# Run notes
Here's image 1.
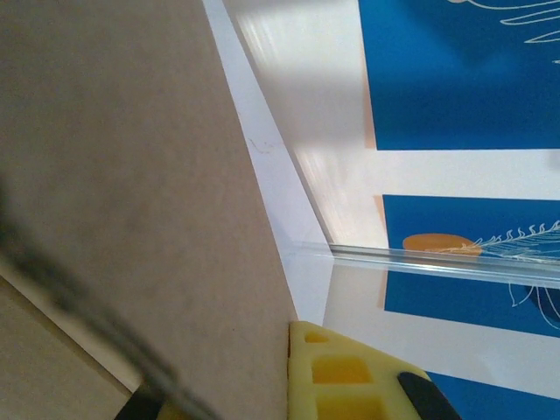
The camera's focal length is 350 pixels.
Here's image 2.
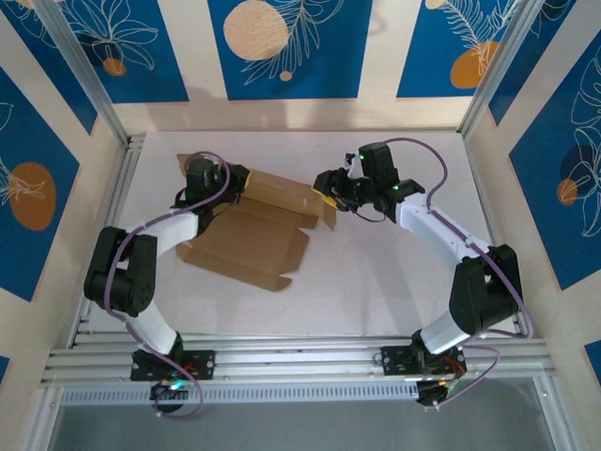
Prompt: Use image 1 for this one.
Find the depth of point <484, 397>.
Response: I'd estimate 661 mm.

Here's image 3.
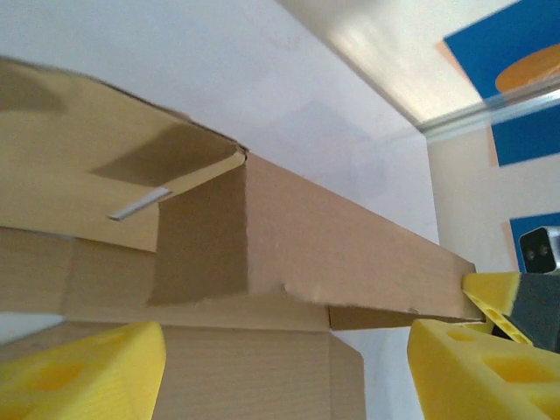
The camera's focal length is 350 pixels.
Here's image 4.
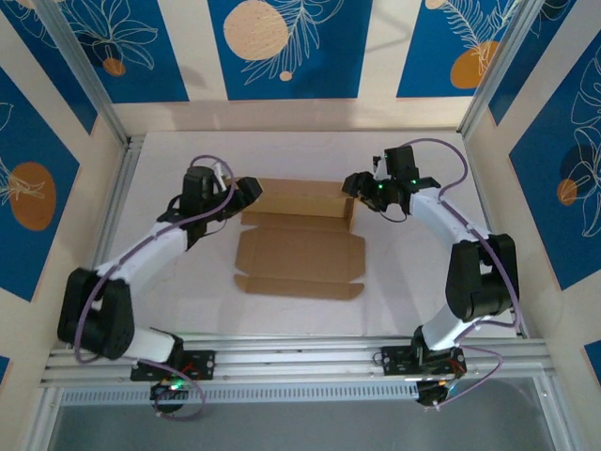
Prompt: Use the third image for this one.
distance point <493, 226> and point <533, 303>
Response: ~520 mm

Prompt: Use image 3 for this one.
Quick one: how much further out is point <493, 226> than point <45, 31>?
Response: Close to 470 mm.

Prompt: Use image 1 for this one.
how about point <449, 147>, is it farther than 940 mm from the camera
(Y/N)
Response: N.

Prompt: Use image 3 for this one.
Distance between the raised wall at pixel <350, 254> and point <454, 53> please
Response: The distance is about 567 mm.

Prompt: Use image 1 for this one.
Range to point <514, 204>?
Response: About 546 mm from the camera.

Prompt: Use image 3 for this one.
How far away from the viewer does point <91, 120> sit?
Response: 92 mm, roughly.

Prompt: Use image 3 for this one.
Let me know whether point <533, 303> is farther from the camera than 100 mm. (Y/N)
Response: Y.

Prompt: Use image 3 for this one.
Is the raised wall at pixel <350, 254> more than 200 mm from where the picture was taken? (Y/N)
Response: N.

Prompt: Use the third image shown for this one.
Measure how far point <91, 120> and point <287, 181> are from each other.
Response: About 66 mm apart.

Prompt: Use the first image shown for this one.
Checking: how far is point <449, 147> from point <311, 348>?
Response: It's about 467 mm.

